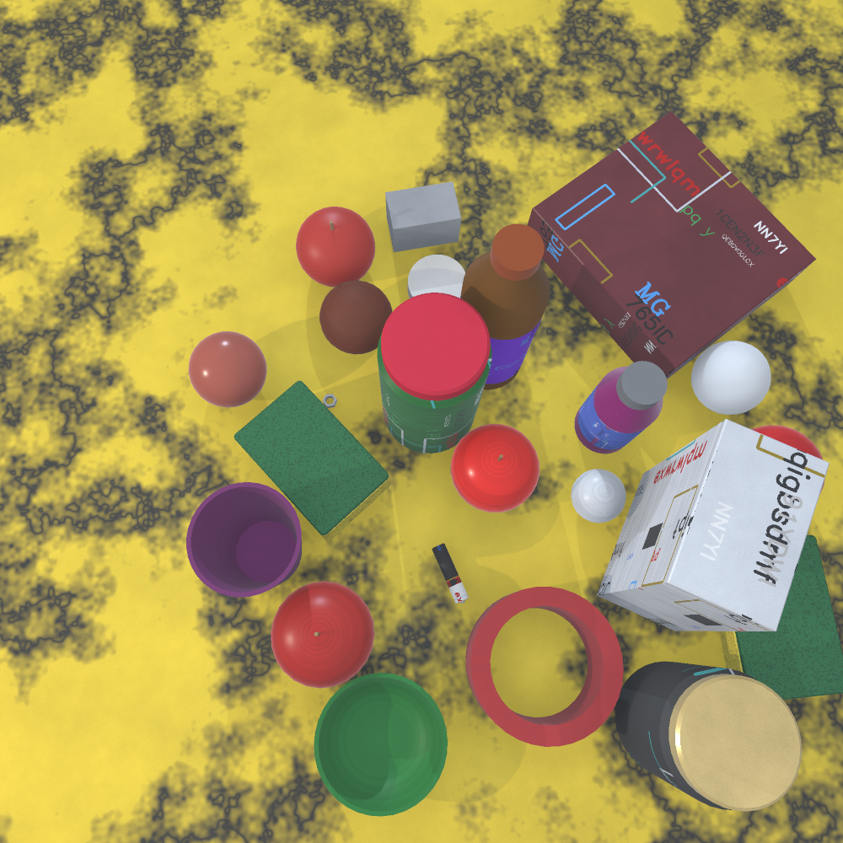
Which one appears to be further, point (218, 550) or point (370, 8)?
point (370, 8)

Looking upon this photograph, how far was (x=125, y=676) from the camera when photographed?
1.808ft

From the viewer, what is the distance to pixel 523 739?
500mm

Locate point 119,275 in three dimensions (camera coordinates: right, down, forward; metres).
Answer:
(-0.249, -0.120, 0.633)

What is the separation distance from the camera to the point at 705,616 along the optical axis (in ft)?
1.51

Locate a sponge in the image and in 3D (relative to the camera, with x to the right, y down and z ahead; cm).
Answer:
(314,459), at (-7.7, 2.8, 55.4)

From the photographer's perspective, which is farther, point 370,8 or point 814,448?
point 370,8

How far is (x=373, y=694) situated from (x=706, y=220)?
0.44 m

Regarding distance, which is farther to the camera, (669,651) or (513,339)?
(669,651)

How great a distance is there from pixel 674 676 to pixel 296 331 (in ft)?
1.23

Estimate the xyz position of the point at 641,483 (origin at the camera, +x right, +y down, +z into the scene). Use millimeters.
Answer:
(168, 47, 588)

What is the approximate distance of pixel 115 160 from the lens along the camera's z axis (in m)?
0.66

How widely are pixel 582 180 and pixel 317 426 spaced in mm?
285

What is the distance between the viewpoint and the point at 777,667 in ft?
1.73

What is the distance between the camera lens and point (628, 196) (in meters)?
0.60

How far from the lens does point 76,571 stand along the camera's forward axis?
57.0 cm

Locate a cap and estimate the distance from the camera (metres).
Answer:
(436, 276), 0.620 metres

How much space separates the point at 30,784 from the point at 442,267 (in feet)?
1.58

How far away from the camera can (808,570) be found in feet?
1.79
